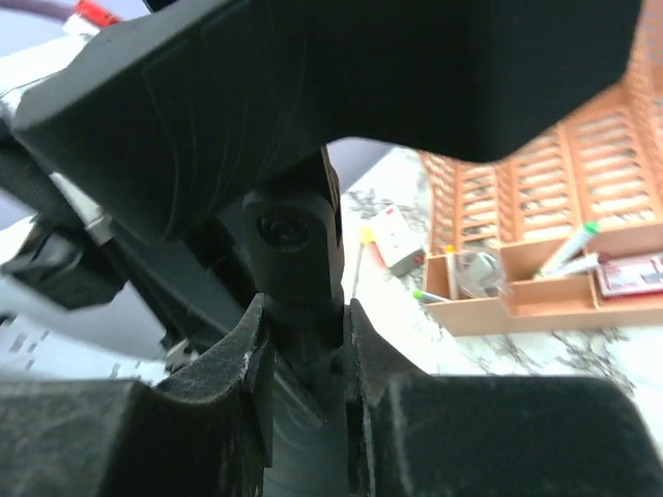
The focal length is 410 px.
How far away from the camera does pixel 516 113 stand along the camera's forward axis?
0.06 metres

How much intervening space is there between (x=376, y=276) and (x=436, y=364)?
177mm

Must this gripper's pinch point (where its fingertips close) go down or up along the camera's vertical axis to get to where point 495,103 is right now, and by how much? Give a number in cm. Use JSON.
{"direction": "up", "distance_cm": 4.1}

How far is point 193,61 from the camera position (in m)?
0.07

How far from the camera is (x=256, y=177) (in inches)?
3.37

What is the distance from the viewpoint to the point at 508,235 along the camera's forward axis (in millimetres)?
505

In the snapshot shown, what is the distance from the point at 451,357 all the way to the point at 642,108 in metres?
0.37

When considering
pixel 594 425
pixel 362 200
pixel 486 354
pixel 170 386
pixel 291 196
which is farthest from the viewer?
pixel 362 200

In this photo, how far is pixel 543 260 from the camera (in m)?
0.44

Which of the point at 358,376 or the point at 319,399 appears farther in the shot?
the point at 319,399

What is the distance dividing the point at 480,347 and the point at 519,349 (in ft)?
0.14

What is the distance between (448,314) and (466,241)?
0.513 feet

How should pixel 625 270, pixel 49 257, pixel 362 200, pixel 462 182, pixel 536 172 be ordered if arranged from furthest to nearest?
pixel 362 200 > pixel 462 182 > pixel 536 172 > pixel 625 270 > pixel 49 257

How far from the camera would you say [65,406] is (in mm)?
33

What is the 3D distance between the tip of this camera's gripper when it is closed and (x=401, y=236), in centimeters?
46.9

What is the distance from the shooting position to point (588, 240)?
1.227 ft

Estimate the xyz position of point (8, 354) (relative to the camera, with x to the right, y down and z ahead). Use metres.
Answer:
(-0.343, 0.109, 0.422)

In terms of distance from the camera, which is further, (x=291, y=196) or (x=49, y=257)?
(x=49, y=257)

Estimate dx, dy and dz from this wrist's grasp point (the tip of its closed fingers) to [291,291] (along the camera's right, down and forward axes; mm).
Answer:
(-6, -8, -36)

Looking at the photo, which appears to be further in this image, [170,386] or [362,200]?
[362,200]

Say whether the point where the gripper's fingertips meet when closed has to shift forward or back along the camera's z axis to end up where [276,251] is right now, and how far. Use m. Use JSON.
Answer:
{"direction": "back", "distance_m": 0.048}

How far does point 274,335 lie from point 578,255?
397 millimetres

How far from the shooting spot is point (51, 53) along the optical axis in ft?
0.46

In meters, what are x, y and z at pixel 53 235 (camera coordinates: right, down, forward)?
(-0.184, -0.010, 0.262)

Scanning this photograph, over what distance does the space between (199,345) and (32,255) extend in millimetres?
156

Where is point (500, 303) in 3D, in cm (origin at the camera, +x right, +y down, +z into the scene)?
(17.1, 5.4, 41.7)

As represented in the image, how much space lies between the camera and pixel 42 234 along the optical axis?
265 millimetres
